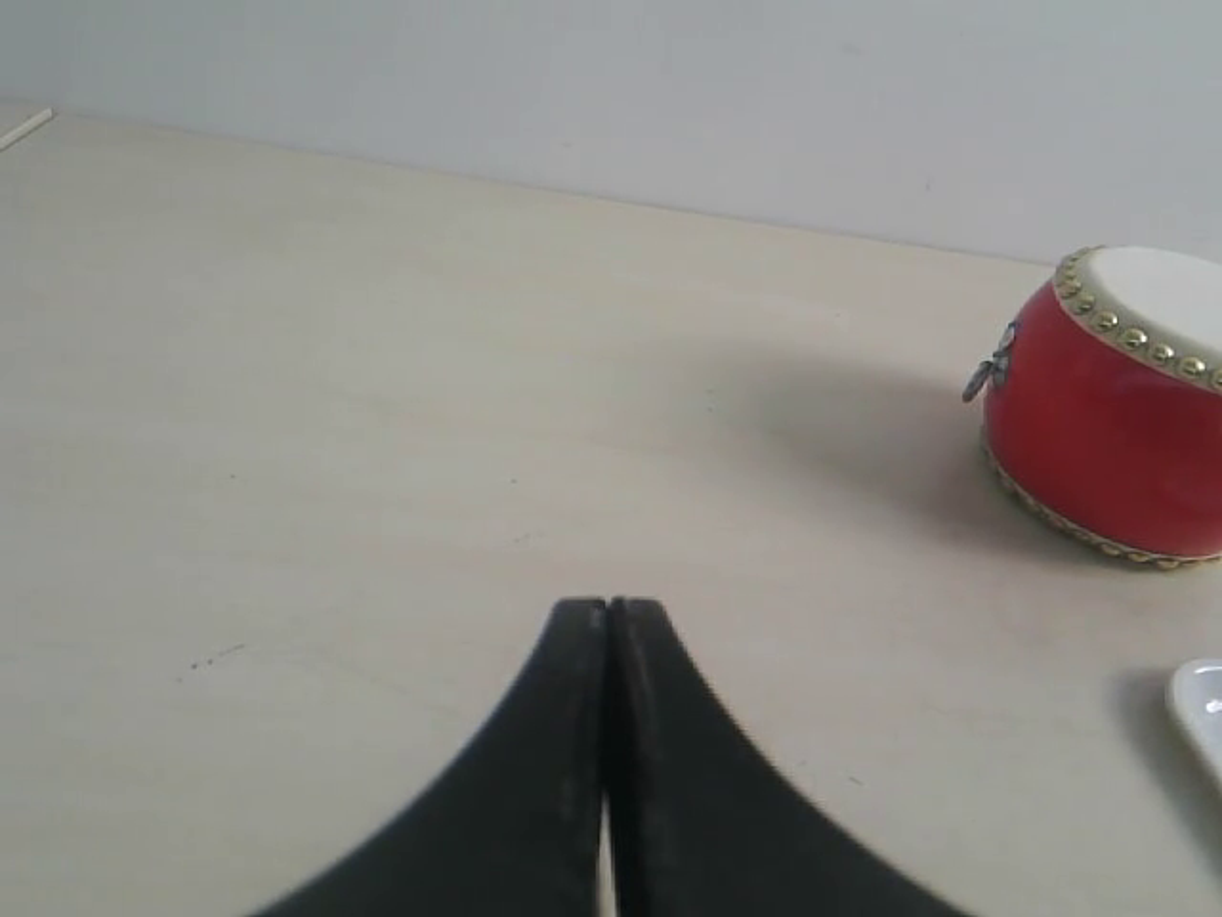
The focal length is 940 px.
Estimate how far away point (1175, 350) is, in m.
0.378
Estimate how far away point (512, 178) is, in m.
0.676
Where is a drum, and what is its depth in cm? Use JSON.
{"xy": [1119, 409], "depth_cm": 39.1}
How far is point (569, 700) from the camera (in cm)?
8.9
